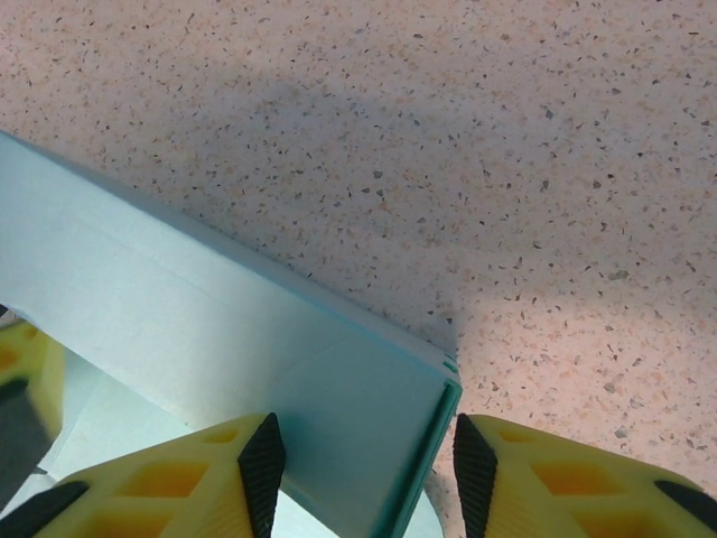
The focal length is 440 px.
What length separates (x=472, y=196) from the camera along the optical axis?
190 mm

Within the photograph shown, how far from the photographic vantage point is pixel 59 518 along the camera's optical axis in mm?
55

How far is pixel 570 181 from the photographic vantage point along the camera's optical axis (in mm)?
183

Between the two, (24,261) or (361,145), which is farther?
(361,145)

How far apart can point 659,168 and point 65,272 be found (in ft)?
0.693

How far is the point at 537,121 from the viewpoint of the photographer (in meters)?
0.189

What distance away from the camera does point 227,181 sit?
0.215 meters

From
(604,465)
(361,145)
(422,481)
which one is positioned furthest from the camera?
(361,145)

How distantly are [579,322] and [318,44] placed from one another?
0.176 metres

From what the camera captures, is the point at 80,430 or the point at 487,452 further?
the point at 80,430

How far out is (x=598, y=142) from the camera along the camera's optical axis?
183 mm

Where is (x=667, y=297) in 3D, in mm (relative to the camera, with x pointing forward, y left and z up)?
(169, -120, -9)

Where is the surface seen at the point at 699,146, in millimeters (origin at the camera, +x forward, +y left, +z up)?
(175, -137, 51)

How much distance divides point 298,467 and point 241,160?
0.162 m

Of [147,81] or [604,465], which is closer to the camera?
[604,465]

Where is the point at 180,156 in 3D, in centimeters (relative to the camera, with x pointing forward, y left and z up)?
(22.2, 9.1, 6.0)

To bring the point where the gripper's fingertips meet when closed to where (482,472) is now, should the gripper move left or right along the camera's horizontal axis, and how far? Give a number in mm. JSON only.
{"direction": "right", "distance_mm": 20}

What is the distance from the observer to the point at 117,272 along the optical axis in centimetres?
10.6

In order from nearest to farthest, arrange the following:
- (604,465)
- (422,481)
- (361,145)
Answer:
1. (604,465)
2. (422,481)
3. (361,145)

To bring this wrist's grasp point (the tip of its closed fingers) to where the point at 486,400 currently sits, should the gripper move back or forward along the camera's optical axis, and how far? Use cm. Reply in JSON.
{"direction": "forward", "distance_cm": 8.4}

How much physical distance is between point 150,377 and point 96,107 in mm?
202

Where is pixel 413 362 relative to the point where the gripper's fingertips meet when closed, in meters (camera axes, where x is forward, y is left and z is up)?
(-0.002, -0.010, 0.016)

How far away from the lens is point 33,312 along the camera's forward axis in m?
0.109

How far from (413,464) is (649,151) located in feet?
0.543

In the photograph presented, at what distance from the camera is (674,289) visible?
169mm

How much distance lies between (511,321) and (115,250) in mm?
144

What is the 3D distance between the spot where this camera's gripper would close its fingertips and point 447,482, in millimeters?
103
